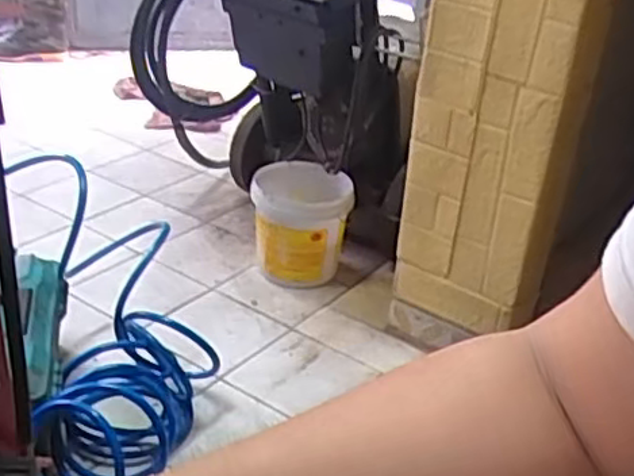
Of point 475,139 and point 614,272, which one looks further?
point 475,139

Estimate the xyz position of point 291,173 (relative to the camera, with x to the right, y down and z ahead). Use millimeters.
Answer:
(-55, -139, 1736)

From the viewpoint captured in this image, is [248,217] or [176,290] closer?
[176,290]

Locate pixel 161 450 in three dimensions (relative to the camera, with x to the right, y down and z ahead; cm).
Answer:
(-23.4, 32.1, 120.8)

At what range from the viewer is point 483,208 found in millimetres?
1358

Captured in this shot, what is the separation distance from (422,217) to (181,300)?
0.513 meters

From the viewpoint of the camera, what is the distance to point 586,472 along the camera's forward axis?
1.157 ft

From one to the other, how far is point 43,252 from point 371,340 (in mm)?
839

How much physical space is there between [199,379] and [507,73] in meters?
0.708

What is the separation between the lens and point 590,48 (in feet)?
3.979

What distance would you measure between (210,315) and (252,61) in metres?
0.522

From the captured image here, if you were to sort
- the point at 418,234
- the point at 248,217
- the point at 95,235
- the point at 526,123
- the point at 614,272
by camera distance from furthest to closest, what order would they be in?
the point at 248,217 → the point at 95,235 → the point at 418,234 → the point at 526,123 → the point at 614,272

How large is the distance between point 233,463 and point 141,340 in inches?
35.68

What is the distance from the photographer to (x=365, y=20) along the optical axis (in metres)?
1.531

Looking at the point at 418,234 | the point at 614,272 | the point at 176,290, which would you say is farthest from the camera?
the point at 176,290

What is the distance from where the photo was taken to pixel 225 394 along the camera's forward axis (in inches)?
53.18

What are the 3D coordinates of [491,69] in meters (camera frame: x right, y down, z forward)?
(0.276, -0.266, 1.269)

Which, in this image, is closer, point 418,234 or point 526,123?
point 526,123

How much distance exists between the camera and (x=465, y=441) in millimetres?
356

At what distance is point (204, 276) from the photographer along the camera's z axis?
1691 millimetres

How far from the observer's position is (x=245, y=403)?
4.377 ft

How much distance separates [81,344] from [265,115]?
30.84 inches

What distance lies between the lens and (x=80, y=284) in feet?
5.256
